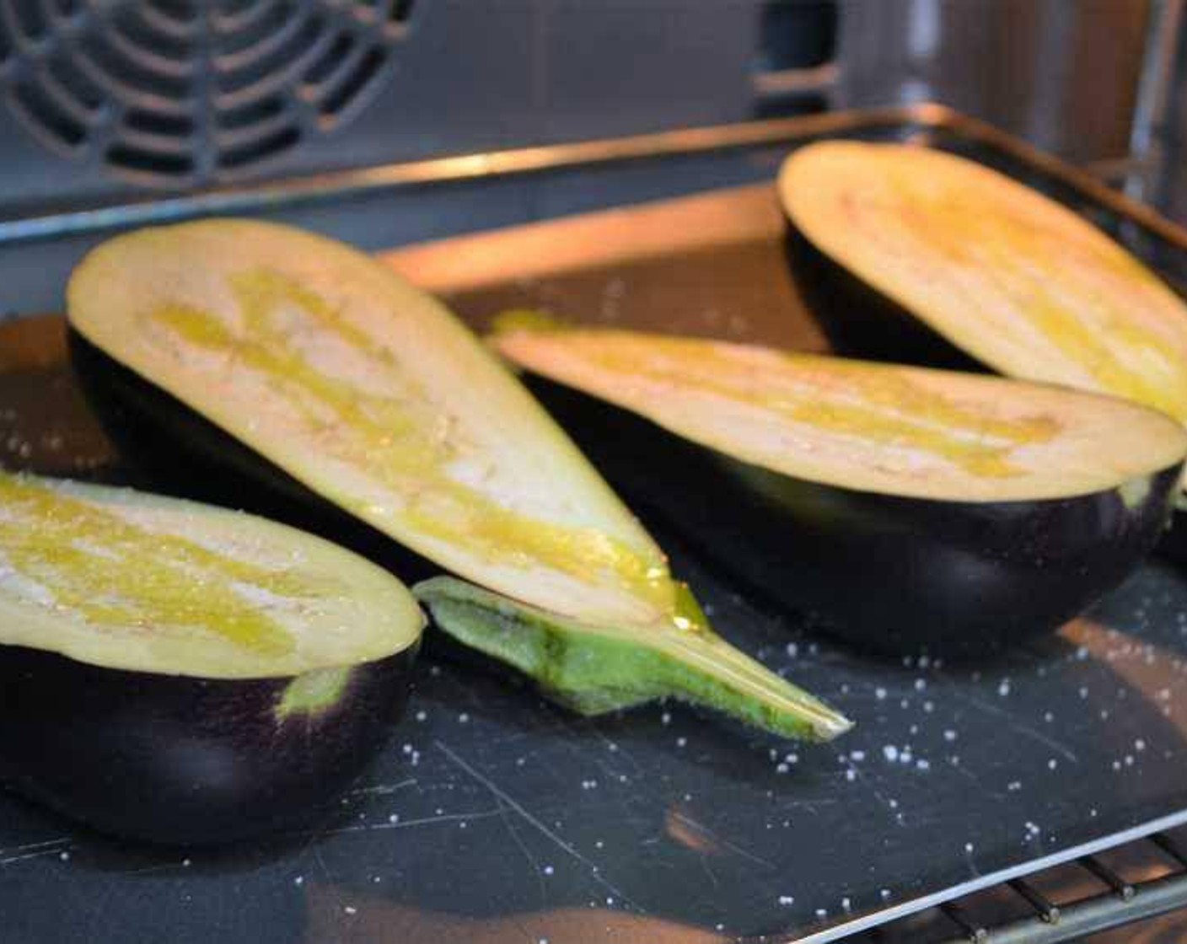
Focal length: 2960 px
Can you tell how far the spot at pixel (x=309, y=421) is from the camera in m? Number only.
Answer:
0.712
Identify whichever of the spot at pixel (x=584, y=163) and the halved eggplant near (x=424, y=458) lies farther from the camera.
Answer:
spot at pixel (x=584, y=163)
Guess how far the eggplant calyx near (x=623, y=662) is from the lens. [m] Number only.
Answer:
0.664
